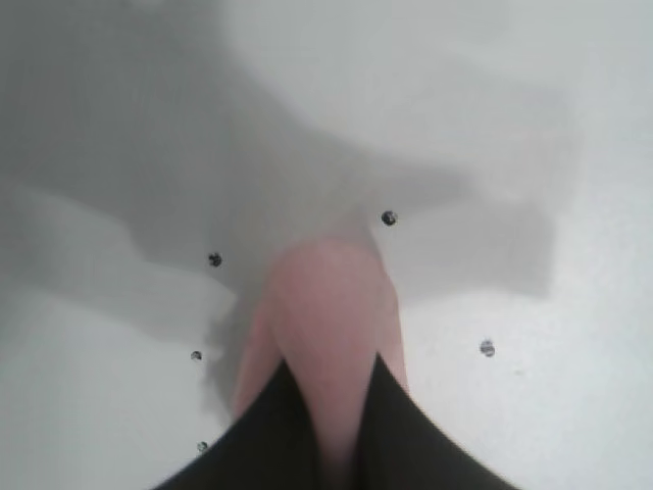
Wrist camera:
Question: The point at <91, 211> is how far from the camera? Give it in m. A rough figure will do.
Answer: About 0.14 metres

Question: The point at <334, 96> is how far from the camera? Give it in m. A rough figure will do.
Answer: About 0.13 metres

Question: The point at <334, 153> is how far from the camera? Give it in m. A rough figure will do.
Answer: About 0.13 metres

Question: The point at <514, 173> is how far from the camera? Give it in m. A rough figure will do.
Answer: About 0.13 metres

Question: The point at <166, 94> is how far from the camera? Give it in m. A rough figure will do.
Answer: About 0.13 metres

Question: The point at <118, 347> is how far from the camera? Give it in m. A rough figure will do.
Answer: About 0.15 metres

